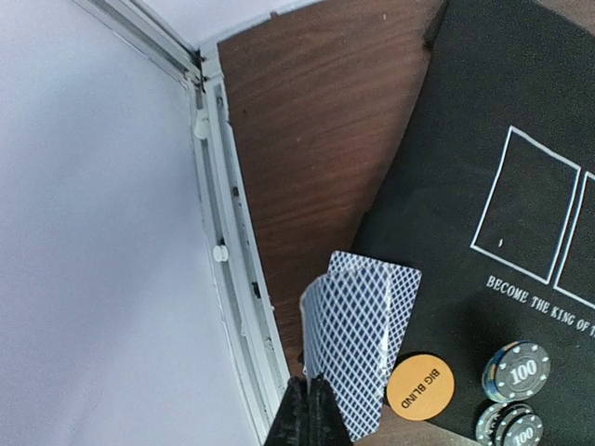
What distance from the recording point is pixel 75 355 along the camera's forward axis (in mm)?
127

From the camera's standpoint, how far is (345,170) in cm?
22.9

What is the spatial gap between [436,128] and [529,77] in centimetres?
10.3

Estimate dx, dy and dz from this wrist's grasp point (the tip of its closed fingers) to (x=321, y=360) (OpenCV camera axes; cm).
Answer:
(0.5, -0.4, 1.6)

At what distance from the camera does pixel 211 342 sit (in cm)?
26.7

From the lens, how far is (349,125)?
23.1 centimetres

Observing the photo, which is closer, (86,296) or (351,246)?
(86,296)

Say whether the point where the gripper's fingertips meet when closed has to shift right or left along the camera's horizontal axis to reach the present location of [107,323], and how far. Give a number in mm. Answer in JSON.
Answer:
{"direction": "left", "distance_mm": 122}

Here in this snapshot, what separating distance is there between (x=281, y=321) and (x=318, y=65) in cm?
21.3

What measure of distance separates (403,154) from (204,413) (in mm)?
254

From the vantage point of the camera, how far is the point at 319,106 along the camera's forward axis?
9.40 inches

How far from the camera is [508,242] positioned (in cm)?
18.9

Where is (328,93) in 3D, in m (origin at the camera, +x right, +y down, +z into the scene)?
(0.018, -0.113, 0.238)

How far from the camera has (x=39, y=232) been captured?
12.5cm

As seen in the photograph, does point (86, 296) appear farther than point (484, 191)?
No

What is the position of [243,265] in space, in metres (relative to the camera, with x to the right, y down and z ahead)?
(-0.054, 0.028, 0.262)

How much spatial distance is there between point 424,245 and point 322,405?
154mm

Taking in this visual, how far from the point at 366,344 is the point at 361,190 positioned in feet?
0.440

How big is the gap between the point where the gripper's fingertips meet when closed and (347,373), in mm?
24

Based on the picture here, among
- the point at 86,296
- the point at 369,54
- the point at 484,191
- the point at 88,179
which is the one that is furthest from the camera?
the point at 369,54

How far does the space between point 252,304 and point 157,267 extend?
0.085 meters

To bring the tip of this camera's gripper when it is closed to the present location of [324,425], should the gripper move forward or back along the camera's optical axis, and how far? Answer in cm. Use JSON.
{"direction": "back", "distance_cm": 2.8}

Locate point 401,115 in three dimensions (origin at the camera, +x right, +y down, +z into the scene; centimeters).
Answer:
(7.2, -8.9, 22.1)

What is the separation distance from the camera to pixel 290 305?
23.0 cm

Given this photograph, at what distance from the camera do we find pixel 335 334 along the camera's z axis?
110 mm

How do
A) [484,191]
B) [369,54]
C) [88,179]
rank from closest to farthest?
[88,179] < [484,191] < [369,54]

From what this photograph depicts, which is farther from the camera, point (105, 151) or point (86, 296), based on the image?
point (105, 151)
